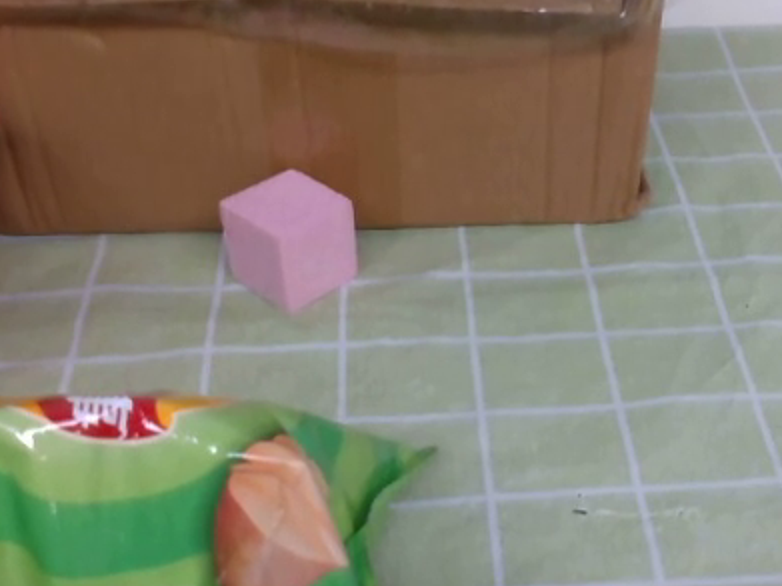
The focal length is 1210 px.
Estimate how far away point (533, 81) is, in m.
0.464
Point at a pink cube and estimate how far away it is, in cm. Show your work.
Location: (289, 227)
Edge pixels: (230, 268), (352, 213)
Apparent span = sqrt((352 - 230)^2 + (268 - 213)^2) = 134 px
True span: about 5.3 cm
Distance = focal length * true span / apparent span = 1210 * 5.3 / 134 = 47.9 cm
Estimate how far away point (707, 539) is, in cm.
38.6
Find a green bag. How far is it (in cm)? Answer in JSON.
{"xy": [115, 569], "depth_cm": 30.0}
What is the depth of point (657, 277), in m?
0.489
